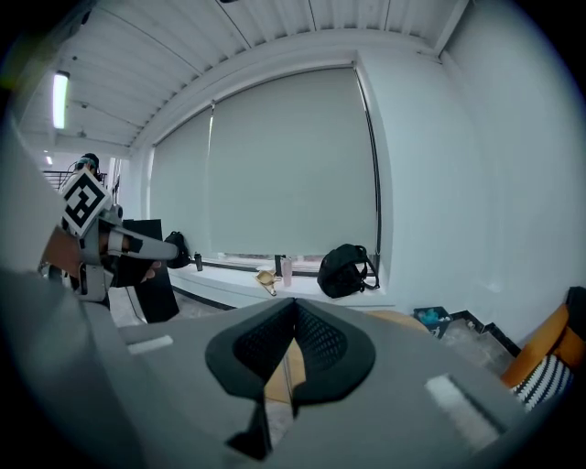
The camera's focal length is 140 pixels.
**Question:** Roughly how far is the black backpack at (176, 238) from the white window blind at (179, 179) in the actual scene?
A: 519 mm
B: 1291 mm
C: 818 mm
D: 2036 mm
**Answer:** C

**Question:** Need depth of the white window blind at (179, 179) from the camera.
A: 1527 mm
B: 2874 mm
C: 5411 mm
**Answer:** A

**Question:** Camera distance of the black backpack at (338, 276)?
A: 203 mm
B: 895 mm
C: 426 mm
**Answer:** B

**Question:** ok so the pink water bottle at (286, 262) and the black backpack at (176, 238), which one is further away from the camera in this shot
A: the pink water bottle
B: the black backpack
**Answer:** B

